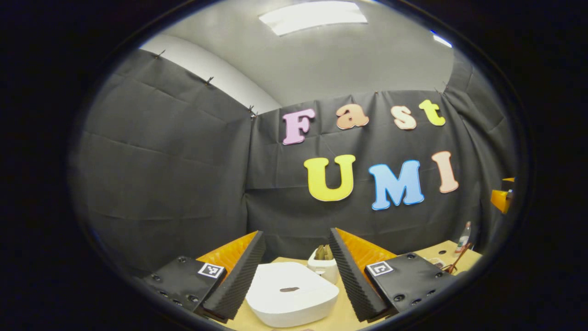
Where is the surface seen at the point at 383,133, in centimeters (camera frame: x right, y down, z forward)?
(59.4, -26.6, 84.0)

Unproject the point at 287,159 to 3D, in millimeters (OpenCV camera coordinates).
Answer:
(-63, -72, 1107)

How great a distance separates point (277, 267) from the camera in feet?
1.481

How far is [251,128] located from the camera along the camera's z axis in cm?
140.7

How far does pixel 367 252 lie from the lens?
8.5 cm

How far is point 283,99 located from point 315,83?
867 mm

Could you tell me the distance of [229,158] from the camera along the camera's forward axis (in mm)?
1096

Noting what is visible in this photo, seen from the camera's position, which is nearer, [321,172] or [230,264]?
[230,264]

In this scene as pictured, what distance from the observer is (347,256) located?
87mm

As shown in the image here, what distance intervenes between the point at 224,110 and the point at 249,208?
3.150ft

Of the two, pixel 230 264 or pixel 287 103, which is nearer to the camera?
pixel 230 264

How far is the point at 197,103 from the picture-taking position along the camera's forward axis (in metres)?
0.793

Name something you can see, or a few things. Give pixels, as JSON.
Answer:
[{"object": "bottle", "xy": [464, 236]}, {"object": "white rice cooker", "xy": [291, 294]}]

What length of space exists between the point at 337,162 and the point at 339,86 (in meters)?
2.173

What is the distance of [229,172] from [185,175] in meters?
0.390

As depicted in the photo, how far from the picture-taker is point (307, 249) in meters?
0.828

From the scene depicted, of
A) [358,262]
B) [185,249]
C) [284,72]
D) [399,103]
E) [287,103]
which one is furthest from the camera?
[287,103]

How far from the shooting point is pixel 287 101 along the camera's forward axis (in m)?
2.890
